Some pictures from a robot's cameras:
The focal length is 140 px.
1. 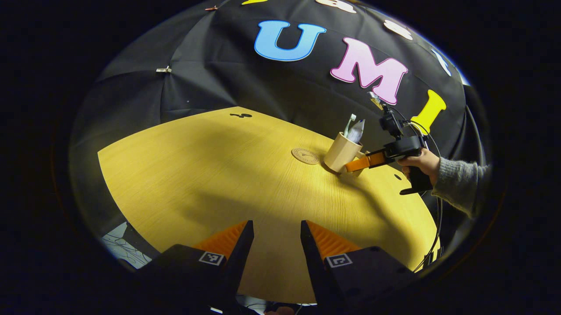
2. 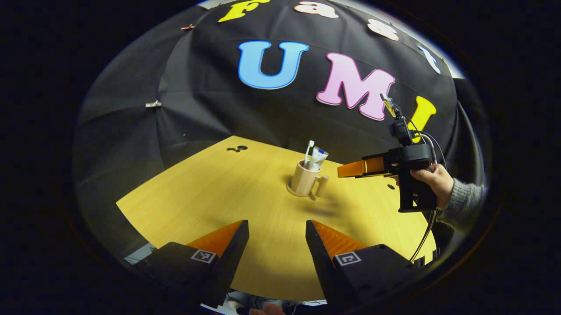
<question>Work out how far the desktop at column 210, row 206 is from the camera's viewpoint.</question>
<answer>32.3 centimeters</answer>
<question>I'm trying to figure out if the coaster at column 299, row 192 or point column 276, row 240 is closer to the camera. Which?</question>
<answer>point column 276, row 240</answer>
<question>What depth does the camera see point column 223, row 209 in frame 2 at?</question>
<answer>32.5 centimeters</answer>
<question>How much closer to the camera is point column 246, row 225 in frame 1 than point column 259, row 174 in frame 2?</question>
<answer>38.3 centimeters</answer>
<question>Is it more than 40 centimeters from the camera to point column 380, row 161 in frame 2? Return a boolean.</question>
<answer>false</answer>
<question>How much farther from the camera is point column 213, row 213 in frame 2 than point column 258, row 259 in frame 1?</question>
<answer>16.9 centimeters</answer>
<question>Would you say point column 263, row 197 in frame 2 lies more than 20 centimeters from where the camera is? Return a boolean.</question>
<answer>true</answer>
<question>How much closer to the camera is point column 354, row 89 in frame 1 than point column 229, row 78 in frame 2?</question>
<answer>8.3 centimeters</answer>
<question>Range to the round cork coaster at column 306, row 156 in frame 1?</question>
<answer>42.8 centimeters</answer>
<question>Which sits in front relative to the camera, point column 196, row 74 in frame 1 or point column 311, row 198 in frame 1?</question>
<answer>point column 311, row 198 in frame 1</answer>
